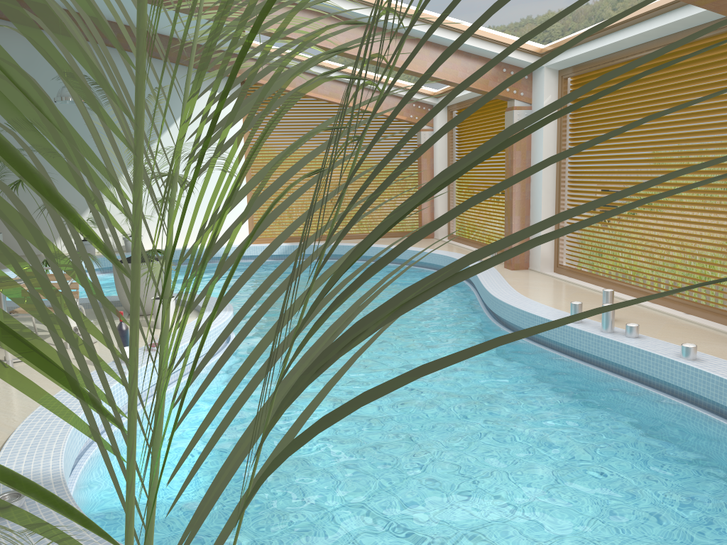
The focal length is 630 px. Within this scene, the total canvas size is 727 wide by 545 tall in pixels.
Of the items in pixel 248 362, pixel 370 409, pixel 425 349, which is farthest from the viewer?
pixel 425 349

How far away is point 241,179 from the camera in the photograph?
0.39 meters

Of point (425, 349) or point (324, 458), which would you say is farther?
point (425, 349)

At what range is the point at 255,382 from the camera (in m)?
0.70

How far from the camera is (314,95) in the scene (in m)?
13.8

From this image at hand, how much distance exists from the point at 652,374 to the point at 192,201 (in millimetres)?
11007

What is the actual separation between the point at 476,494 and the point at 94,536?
207cm

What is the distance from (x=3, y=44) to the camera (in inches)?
504

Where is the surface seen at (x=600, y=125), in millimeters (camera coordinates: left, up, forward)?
(-3273, 2021, 8678)

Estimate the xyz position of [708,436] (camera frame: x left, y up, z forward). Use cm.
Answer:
(-239, -114, 437)

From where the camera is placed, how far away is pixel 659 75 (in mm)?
7423

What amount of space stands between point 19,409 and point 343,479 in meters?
2.44

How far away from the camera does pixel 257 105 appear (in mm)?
377

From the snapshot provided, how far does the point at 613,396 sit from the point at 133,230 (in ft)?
17.8

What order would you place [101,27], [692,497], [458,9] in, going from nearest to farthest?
[101,27] → [692,497] → [458,9]

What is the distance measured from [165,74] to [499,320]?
375 inches

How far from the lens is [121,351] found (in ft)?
2.32

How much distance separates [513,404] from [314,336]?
286 centimetres

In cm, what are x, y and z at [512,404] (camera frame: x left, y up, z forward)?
(-120, -106, 506)

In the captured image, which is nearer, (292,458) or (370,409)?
(292,458)

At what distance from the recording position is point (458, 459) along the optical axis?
4125 millimetres

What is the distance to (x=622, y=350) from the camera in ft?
18.2

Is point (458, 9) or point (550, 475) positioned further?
point (458, 9)
